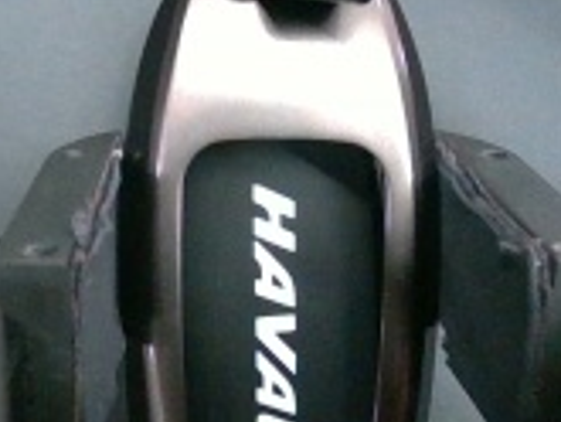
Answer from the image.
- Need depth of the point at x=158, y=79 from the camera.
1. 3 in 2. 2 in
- 1
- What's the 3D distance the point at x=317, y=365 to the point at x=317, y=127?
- 1 in.
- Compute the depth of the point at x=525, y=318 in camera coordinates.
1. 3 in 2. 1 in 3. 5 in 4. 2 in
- 1
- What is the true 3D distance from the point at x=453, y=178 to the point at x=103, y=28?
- 2 in.
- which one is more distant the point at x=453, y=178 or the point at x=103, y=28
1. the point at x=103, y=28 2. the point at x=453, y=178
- 1
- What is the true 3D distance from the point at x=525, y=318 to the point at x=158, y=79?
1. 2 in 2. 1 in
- 1
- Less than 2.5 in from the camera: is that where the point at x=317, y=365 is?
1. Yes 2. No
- 2
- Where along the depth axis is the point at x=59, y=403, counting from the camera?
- 3 in.
